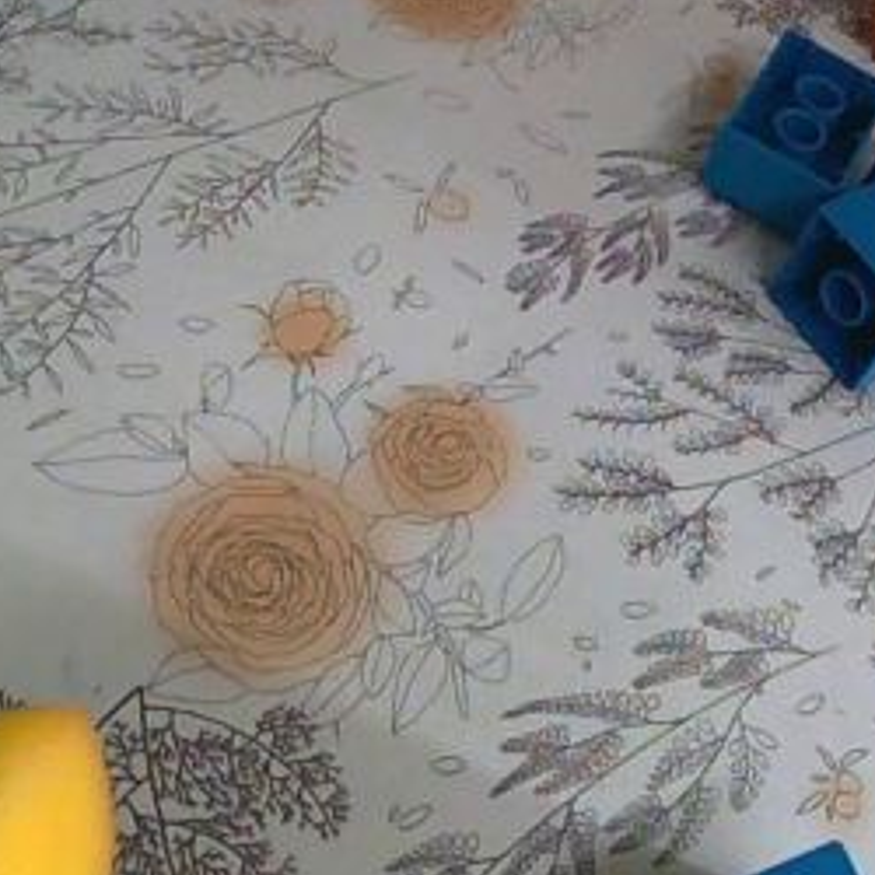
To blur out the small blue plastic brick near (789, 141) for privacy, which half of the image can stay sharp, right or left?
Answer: left
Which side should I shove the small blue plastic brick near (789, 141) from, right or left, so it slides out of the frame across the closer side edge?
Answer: left
